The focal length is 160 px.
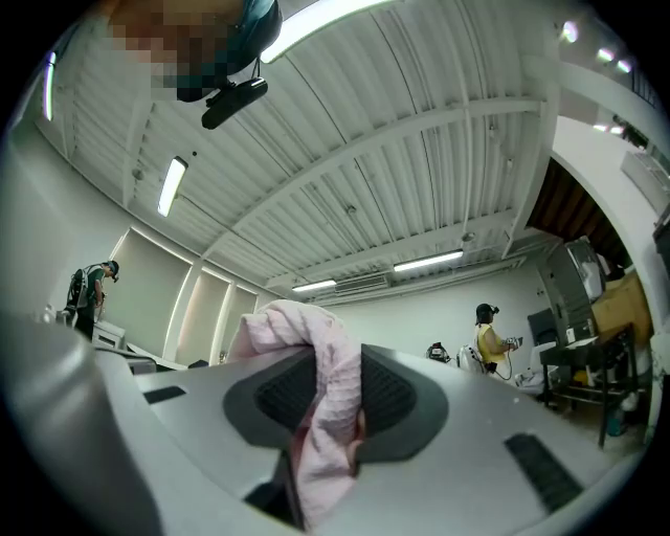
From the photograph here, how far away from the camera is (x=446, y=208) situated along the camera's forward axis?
6.475 feet

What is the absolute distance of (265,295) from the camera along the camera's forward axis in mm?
4403

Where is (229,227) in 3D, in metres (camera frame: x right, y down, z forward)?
(-1.715, -0.633, 2.138)

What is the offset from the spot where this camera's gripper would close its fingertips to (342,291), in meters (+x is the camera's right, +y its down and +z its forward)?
(0.089, 0.535, 3.814)

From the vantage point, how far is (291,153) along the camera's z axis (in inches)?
56.12

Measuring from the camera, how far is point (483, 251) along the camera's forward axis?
8.892 feet

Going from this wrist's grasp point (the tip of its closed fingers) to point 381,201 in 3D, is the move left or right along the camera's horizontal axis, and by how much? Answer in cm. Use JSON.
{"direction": "right", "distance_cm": 56.7}

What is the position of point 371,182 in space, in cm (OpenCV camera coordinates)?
(37.8, -102.8, 174.3)

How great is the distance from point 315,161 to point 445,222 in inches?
83.06

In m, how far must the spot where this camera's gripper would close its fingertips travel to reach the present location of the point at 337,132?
1.783

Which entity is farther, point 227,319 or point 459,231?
point 227,319

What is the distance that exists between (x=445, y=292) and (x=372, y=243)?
2.190m

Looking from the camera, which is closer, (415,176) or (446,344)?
(415,176)

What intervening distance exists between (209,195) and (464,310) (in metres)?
5.116

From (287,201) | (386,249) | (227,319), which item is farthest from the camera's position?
(227,319)

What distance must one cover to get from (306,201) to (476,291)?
389.8 cm

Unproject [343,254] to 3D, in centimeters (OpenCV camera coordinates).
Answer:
(8.5, -25.8, 306.0)

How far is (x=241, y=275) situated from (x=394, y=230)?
3.564 m

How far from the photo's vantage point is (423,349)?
300.6 cm

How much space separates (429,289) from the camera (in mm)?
3458

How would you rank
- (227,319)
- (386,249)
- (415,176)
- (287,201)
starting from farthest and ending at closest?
1. (227,319)
2. (386,249)
3. (287,201)
4. (415,176)

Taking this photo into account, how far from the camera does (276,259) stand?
126.97 inches

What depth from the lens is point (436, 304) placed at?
3263mm

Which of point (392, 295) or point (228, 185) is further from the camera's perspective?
point (392, 295)

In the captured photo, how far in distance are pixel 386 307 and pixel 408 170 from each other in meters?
3.145

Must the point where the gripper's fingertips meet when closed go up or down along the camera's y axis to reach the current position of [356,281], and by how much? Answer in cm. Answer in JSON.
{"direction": "down", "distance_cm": 24.8}

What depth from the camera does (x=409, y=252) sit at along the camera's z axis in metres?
2.910
